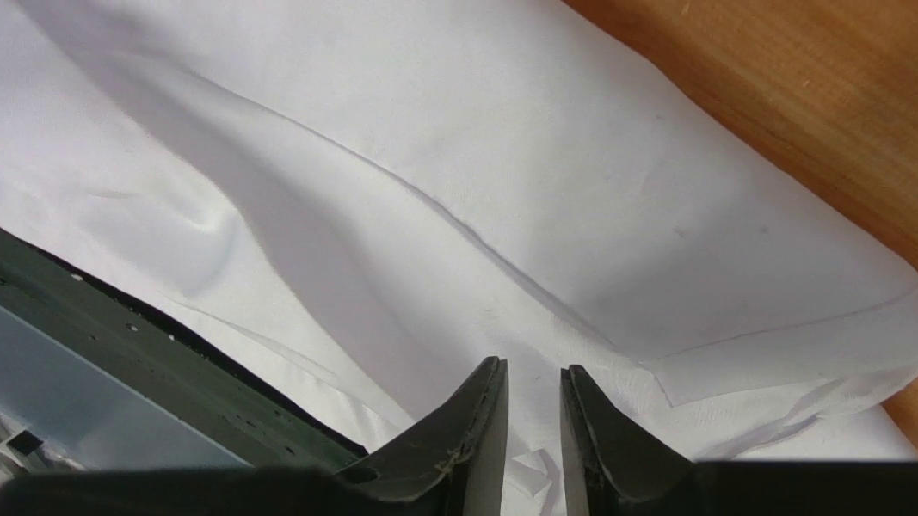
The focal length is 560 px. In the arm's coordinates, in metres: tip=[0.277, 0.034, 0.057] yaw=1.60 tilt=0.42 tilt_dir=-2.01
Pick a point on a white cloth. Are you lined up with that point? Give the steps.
White cloth: pixel (405, 187)
Going straight down, the gripper lands at: (557, 324)
Offset right in the image ≈ -0.045 m
Offset up in the image ≈ 0.037 m
Image right, in the arm's axes = (cos(yaw), sin(yaw)) = (cos(1.60), sin(1.60)) = (-0.029, 1.000)
Image up, in the arm's axes = (-sin(yaw), cos(yaw)) = (-1.000, -0.029)
Move = offset right × image right + offset up × image up = -0.045 × (-0.029, 1.000) + 0.037 × (-1.000, -0.029) = (-0.036, -0.046) m
New position = tip + move = (0.277, 0.034) + (-0.036, -0.046) = (0.241, -0.012) m
Length of the move = √((-0.036)² + (-0.046)²) = 0.058 m
Lined up (within 0.02 m)? 0.058 ≥ 0.02, so no
